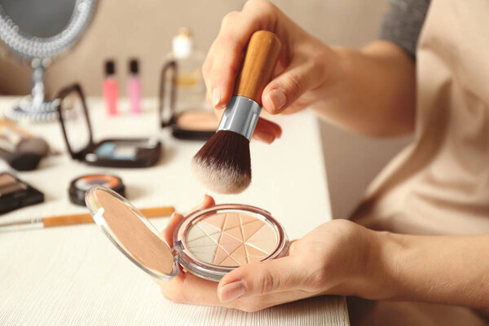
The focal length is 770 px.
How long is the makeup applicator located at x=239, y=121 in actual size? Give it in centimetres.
11.1
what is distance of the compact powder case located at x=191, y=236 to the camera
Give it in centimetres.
55.0
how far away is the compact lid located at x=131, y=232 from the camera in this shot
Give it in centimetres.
50.6
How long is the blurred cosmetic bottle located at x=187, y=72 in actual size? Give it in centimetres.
10.5
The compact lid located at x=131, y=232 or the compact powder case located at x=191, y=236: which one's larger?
compact powder case
